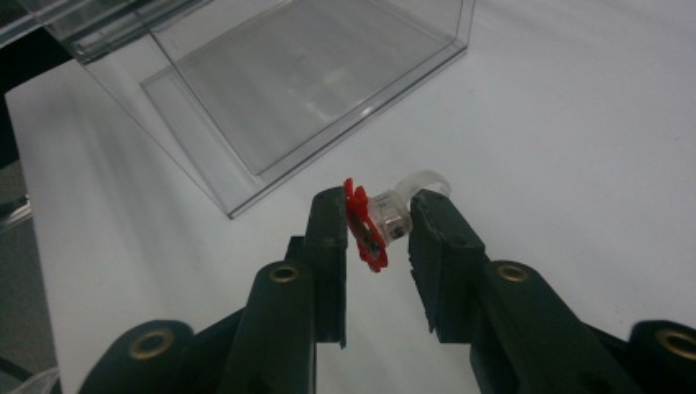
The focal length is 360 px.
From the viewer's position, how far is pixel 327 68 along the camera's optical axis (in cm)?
24.6

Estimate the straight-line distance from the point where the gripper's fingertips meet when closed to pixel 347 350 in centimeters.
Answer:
7.5

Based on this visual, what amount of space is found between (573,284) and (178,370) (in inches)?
6.32

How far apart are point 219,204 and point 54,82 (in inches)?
8.58

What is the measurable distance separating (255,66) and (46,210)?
166 millimetres

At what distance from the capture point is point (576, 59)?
21.7 centimetres

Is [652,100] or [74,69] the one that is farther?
[74,69]

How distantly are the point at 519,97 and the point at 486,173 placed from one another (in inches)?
2.28

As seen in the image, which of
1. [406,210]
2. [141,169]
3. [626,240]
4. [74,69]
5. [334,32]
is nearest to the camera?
[406,210]

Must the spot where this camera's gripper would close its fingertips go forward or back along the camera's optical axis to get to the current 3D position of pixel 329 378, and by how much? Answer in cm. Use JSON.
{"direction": "forward", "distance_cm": 3.8}

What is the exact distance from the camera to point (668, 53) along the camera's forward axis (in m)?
0.208

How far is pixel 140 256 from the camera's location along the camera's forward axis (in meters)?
0.197

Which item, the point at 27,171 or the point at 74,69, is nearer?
the point at 27,171

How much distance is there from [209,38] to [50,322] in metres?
0.226

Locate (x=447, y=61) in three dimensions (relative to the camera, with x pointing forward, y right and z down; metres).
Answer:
(0.231, 0.065, -0.088)

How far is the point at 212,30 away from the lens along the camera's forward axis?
11.65 inches

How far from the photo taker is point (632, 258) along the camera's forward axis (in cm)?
15.6

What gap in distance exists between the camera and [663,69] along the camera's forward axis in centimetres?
20.3

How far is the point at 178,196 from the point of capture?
21.4 centimetres

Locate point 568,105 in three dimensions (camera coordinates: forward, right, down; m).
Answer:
(0.201, 0.125, -0.051)

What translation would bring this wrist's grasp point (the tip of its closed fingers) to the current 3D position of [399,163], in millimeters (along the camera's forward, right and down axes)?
(87, 20, -25)

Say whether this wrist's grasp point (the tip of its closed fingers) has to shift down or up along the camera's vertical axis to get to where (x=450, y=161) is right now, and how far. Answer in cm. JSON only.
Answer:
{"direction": "up", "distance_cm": 2.5}

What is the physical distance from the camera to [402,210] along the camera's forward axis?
0.104m

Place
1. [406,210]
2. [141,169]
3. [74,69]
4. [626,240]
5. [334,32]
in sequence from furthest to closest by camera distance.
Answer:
[74,69], [334,32], [141,169], [626,240], [406,210]

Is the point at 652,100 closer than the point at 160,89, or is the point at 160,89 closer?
the point at 652,100

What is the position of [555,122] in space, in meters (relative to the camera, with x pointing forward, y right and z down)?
(0.197, 0.115, -0.041)

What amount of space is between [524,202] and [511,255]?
0.029 meters
